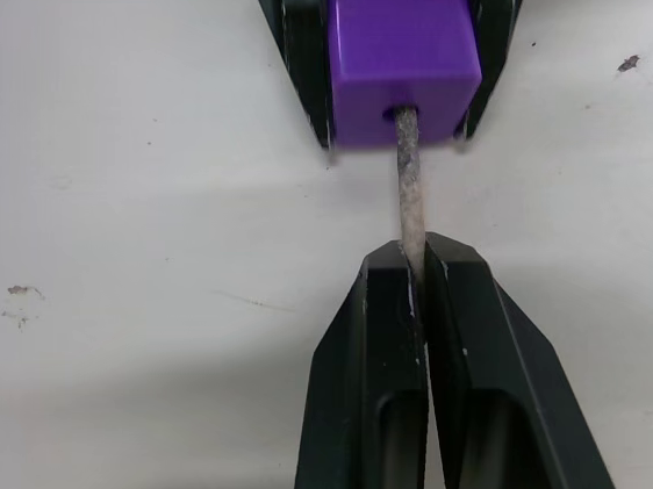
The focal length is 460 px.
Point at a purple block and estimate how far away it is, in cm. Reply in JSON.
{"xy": [401, 36], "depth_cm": 8.7}
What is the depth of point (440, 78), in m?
0.09
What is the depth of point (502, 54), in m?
0.10
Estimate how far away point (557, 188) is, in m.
0.11
